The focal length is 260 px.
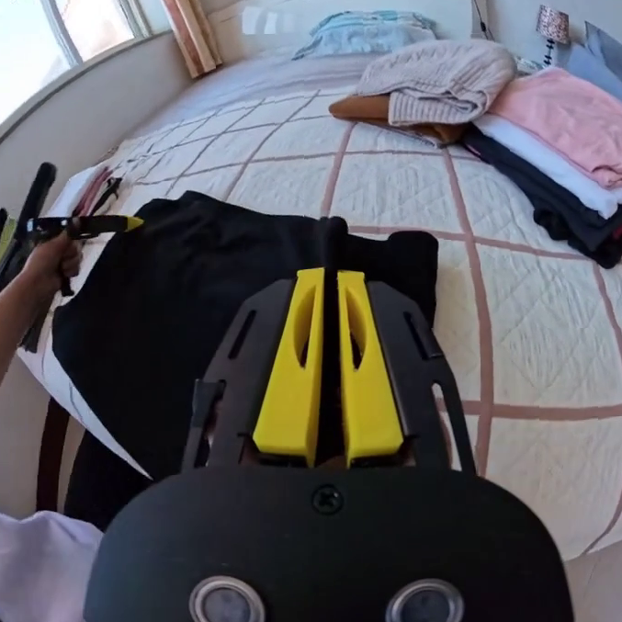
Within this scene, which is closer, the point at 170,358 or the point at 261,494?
the point at 261,494

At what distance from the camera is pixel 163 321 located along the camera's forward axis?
311 mm

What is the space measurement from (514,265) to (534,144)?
20.3 cm

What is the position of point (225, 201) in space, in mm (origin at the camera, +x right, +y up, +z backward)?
(-155, 192, -421)

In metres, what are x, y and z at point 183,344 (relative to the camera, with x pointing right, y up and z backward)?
(-0.156, -0.040, -0.292)

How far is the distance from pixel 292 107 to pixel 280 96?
0.590ft

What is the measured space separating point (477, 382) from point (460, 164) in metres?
0.362

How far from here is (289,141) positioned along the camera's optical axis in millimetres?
490

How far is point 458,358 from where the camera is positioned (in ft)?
0.711

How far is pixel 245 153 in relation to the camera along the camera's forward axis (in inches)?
19.76

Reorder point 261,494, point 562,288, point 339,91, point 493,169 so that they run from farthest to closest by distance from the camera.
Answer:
point 339,91
point 493,169
point 562,288
point 261,494

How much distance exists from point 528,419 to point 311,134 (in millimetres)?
616

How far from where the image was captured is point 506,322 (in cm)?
21.8

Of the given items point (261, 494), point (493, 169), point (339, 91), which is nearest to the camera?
point (261, 494)

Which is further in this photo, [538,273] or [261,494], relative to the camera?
[538,273]

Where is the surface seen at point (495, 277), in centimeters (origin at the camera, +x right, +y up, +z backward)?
(21.1, 3.9, -24.5)

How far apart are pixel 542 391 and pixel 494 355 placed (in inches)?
2.52

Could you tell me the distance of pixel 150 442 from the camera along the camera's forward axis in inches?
9.99

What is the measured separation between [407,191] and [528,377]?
29.4 centimetres

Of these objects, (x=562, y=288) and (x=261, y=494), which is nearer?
(x=261, y=494)

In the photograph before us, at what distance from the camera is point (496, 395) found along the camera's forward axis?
0.627ft

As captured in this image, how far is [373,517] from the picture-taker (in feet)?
0.136

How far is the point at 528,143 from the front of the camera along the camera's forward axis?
0.241 metres
